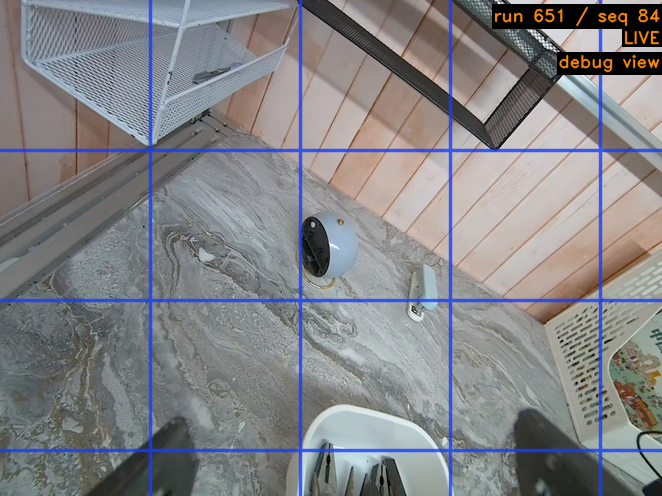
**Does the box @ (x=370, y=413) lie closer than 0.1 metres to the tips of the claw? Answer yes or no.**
no

